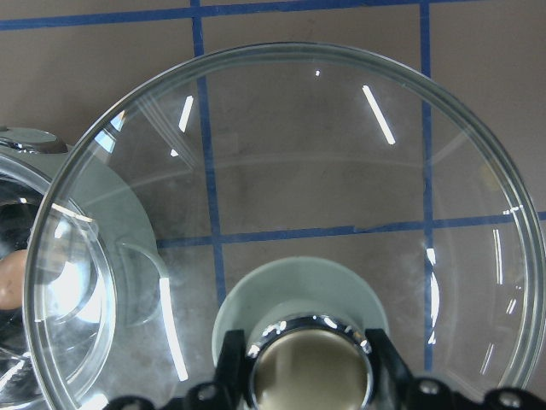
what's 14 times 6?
14 times 6 is 84.
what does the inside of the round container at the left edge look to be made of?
It looks like shiny metal.
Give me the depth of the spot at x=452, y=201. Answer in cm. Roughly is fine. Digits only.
43
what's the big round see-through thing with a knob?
It's a lid.
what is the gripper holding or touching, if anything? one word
Knob
